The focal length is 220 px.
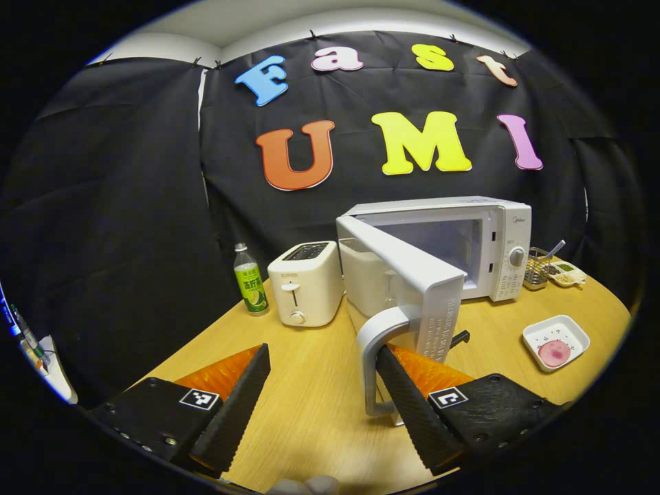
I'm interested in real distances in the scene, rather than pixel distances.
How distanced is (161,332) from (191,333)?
0.129m

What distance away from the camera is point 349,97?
2.145 ft

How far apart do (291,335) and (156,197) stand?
66.5cm

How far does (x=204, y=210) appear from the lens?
2.391 feet

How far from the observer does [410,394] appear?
75 millimetres

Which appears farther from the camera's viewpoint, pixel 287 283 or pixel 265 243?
pixel 265 243

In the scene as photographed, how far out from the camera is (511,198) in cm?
61.5

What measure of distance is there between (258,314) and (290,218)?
41.0cm

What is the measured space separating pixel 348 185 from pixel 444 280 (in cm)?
67.6

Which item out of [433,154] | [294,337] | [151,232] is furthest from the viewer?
[433,154]

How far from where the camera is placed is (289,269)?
408mm

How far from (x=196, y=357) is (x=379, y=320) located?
40.6 cm

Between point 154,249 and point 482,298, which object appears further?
point 154,249

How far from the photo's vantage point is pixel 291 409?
0.216 m

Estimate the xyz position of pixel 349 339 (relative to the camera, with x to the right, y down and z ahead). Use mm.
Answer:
(37, 193, 375)

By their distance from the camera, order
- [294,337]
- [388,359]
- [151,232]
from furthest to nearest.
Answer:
1. [151,232]
2. [294,337]
3. [388,359]

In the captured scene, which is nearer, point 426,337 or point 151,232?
point 426,337

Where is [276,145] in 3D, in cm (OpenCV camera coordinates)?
(-19.6, -42.9, 71.6)

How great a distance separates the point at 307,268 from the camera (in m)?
0.404

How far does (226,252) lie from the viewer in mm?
809

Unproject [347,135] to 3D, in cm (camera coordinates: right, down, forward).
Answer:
(6.4, -45.3, 69.2)

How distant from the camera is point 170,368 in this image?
0.279 metres

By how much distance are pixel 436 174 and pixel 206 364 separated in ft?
2.930
